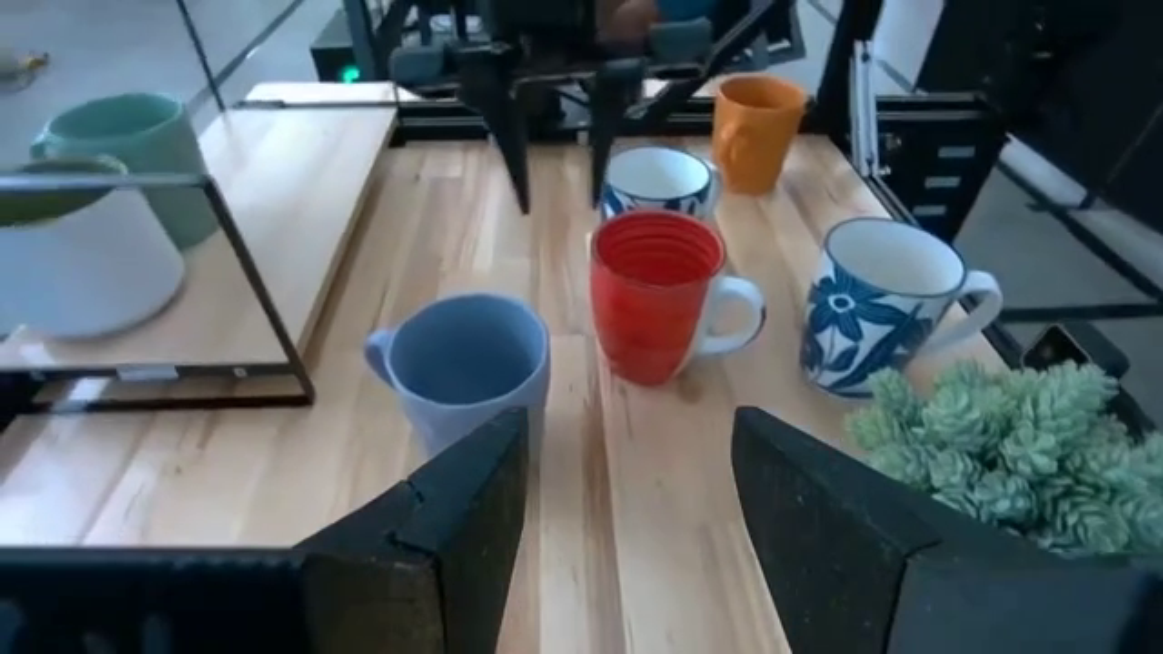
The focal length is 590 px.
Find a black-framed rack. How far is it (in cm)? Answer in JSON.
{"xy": [91, 362], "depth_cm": 38.0}
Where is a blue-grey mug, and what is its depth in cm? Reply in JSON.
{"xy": [462, 360], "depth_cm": 37.3}
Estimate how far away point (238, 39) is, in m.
3.568
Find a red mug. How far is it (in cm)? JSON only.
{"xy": [647, 297], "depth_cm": 35.8}
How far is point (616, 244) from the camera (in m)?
0.404
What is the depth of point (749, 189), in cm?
62.9
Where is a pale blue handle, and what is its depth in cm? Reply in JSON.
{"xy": [377, 344], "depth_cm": 34.6}
